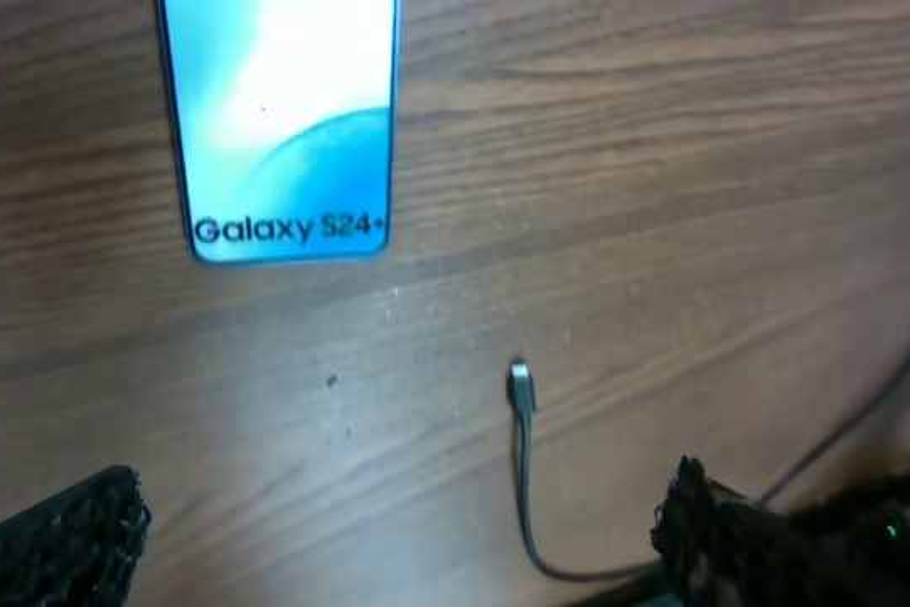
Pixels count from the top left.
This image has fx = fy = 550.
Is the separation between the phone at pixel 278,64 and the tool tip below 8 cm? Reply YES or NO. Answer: NO.
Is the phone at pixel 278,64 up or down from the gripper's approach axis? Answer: Up.
